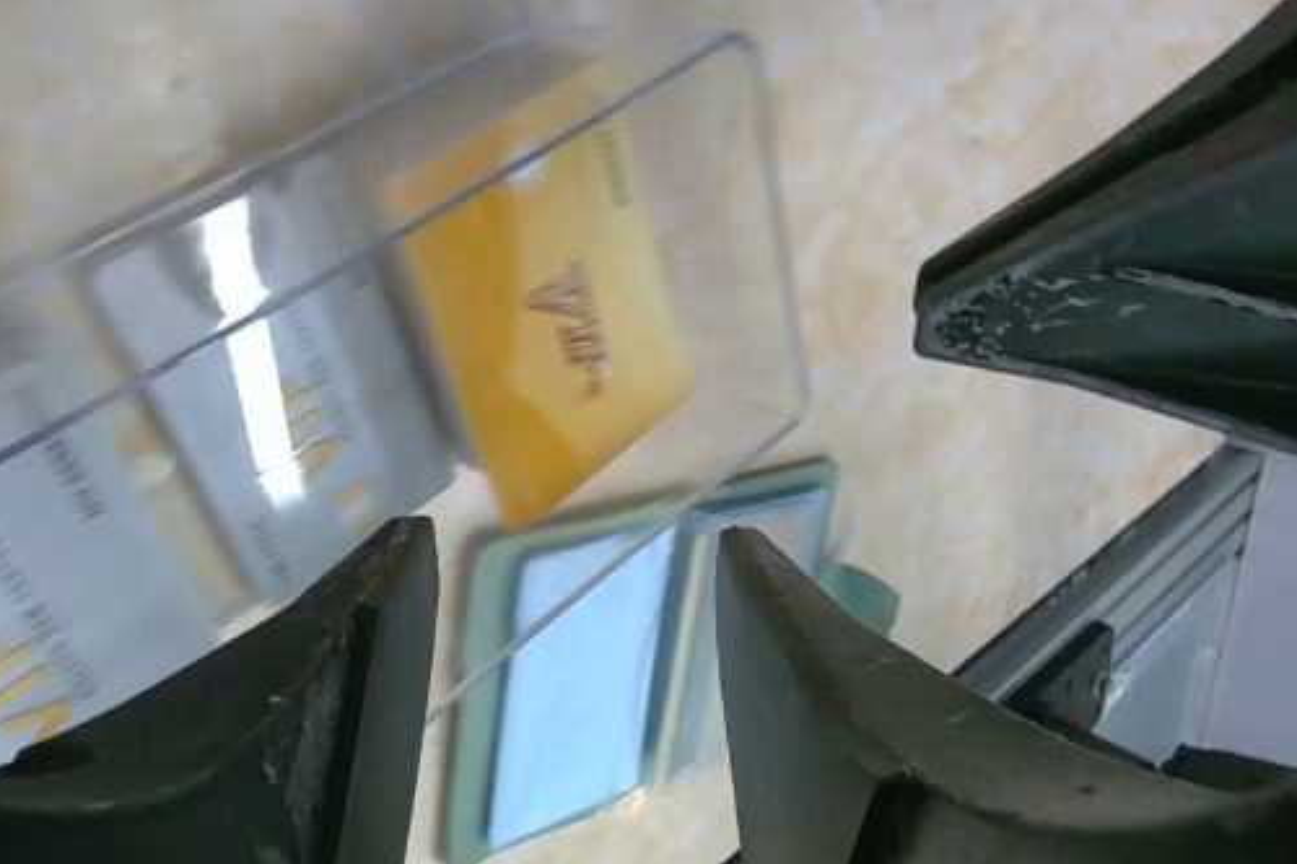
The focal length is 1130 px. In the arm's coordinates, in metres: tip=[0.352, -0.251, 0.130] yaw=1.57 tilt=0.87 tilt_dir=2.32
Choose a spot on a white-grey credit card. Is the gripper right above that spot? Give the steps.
White-grey credit card: at (294, 408)
Where the gripper would land: (208, 372)
Offset right in the picture ~ 0.019 m
Offset up in the picture ~ -0.012 m
Picture right, in the arm's axes = (cos(yaw), sin(yaw)) = (cos(1.57), sin(1.57)) = (0.001, 1.000)
Picture up, in the arm's axes = (-sin(yaw), cos(yaw)) = (-1.000, 0.001)
Move = offset right * picture right + offset up * picture up = 0.019 * (0.001, 1.000) + (-0.012) * (-1.000, 0.001) = (0.012, 0.019) m
Target = tip + move = (0.352, -0.251) + (0.012, 0.019) = (0.364, -0.232) m
Length of the move = sqrt(0.012**2 + 0.019**2) = 0.022 m
Lined up (within 0.02 m)? 0.022 >= 0.02, so no
